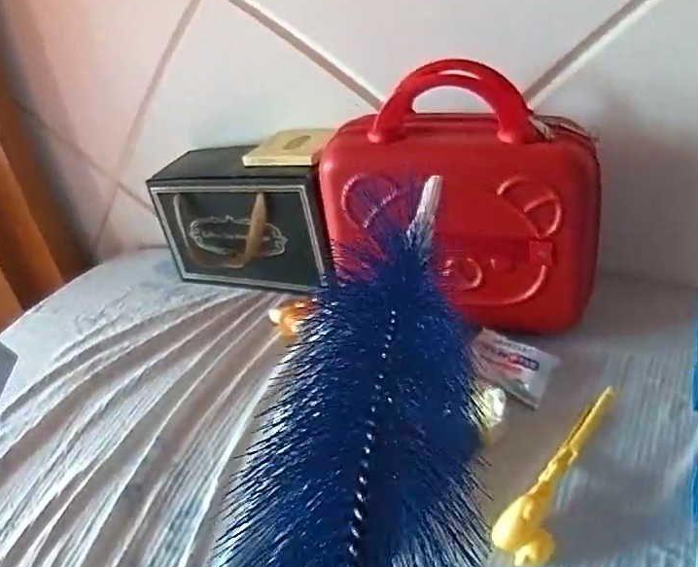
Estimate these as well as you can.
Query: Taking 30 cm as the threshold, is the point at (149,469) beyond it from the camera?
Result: yes
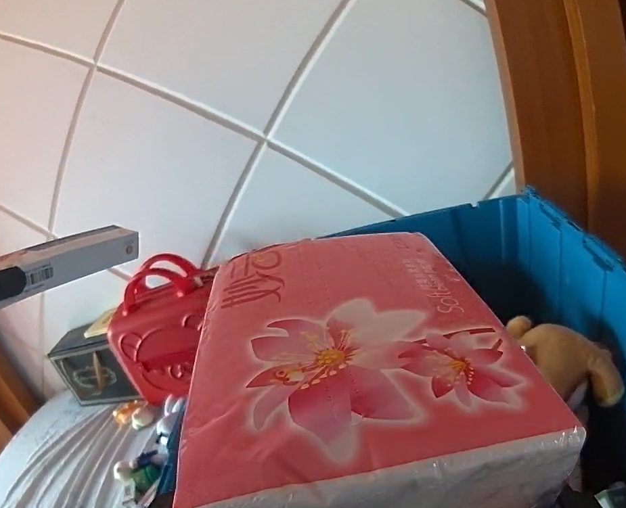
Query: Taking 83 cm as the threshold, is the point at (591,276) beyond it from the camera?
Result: no
